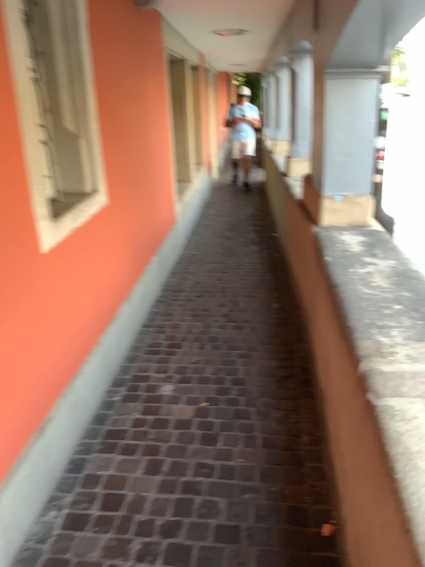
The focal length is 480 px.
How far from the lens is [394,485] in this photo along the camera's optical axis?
100 cm

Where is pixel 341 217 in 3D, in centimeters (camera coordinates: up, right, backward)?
(39, 77, -288)

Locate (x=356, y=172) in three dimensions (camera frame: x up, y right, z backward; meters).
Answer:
(0.64, 0.85, -2.81)

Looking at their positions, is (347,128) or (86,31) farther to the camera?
(347,128)

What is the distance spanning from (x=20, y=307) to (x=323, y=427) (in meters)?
1.31

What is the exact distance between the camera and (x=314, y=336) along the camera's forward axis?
2.30 metres

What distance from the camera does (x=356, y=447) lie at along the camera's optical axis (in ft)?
4.36

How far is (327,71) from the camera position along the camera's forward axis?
2.56 meters

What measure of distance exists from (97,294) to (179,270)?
178 cm

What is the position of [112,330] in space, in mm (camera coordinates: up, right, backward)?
(-273, -569, -2691)

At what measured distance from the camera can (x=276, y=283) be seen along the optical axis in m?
3.87

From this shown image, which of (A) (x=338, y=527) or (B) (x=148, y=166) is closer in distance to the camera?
(A) (x=338, y=527)

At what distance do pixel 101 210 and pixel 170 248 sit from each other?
84.8 inches

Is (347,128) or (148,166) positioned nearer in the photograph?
(347,128)

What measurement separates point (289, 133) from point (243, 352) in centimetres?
262

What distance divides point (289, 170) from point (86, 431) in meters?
3.19

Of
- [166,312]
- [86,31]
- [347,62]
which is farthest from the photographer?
[166,312]

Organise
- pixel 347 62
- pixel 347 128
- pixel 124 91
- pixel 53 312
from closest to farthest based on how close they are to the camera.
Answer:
pixel 53 312 < pixel 347 62 < pixel 347 128 < pixel 124 91

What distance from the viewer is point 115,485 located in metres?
1.88

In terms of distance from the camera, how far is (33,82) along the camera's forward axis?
2.15 meters

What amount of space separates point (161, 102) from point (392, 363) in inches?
136

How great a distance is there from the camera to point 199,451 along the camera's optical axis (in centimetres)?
204

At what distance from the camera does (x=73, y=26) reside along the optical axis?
218 centimetres
